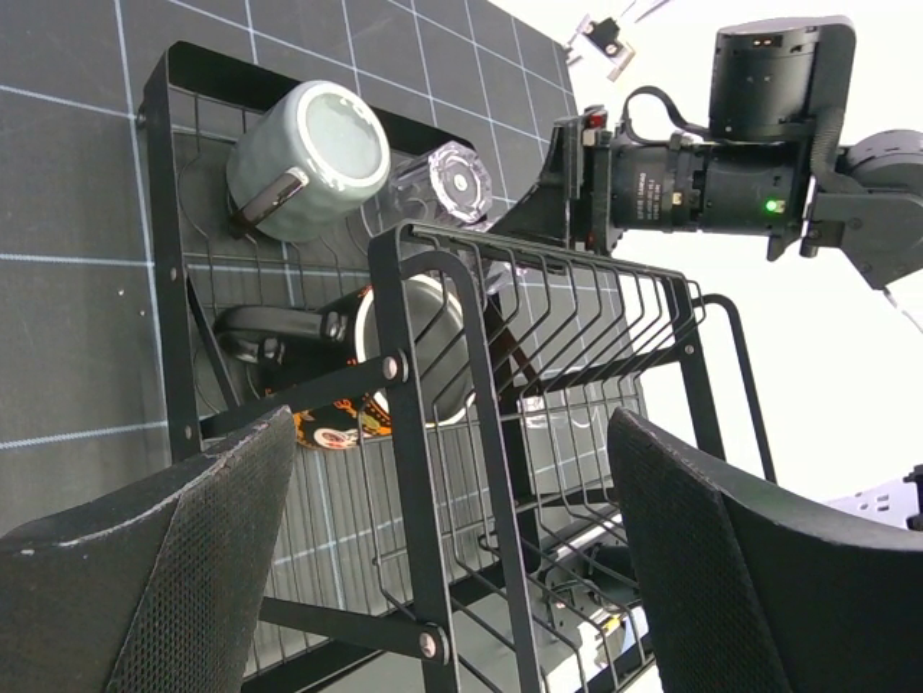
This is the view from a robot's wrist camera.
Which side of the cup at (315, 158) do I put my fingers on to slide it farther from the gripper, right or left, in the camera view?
right
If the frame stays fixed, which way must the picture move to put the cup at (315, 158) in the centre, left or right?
right
